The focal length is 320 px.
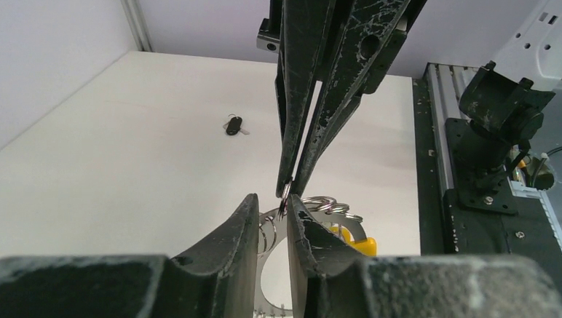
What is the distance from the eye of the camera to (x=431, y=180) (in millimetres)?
469

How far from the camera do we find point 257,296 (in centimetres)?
34.4

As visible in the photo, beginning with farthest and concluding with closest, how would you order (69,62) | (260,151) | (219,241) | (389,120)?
(69,62) → (389,120) → (260,151) → (219,241)

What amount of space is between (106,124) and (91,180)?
146 millimetres

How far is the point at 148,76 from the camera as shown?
71.4 centimetres

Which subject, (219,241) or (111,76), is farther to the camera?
(111,76)

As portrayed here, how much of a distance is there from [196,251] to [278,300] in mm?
292

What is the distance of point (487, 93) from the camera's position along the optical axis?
388 millimetres

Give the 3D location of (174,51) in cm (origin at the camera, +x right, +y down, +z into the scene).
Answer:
(-28.9, -29.1, 84.8)

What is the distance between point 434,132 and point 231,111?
366 mm

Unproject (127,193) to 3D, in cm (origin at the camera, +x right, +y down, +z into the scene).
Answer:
(-22.9, 5.1, 46.0)

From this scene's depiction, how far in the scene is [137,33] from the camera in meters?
0.817

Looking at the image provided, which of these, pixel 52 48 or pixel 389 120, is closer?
pixel 389 120

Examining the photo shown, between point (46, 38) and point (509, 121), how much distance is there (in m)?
0.780

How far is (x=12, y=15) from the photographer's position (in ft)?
1.745

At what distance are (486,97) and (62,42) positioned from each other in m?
0.754

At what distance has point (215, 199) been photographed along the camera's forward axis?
447mm

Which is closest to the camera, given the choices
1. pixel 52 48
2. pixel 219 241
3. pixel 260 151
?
pixel 219 241

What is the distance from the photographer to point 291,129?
14.5 centimetres

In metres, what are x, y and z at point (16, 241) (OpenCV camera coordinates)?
(-0.350, 0.110, 0.403)

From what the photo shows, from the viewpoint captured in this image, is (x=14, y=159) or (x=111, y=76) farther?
(x=111, y=76)

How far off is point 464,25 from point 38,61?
83.9 centimetres

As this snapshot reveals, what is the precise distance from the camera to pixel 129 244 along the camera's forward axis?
15.64 inches
